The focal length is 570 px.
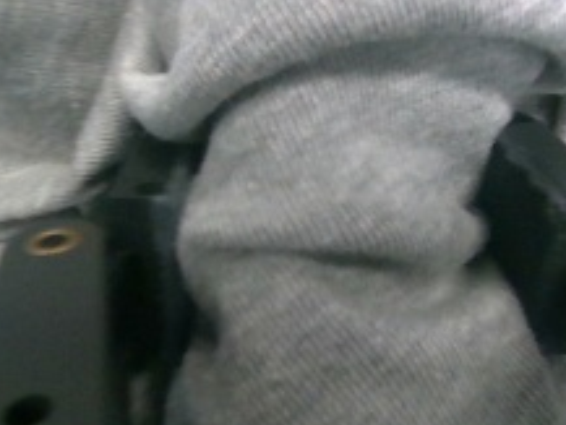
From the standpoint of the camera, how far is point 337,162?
0.247ft

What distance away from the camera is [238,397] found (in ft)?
0.247

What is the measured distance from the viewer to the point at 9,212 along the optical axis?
101mm

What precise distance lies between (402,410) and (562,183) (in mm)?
38

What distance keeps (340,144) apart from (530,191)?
28 mm

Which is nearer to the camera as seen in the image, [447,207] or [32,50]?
[447,207]

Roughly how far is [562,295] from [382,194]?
3.0cm

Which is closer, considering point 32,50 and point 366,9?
point 366,9

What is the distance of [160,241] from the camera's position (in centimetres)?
8.0

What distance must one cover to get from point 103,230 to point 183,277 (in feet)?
0.043

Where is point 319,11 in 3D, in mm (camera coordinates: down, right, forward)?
(-24, 4, 68)

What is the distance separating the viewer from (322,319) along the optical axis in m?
0.074

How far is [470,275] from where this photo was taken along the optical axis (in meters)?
0.085

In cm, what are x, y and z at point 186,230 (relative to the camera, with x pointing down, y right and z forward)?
(0.3, -1.3, 8.0)

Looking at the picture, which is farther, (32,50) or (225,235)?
(32,50)

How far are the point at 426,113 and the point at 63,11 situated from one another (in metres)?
0.068

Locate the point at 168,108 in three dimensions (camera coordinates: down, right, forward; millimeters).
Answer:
(-15, -17, 84)

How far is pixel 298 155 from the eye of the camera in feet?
0.248

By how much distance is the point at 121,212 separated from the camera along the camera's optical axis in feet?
0.263

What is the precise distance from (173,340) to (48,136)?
0.048 m

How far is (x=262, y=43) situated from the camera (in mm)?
71
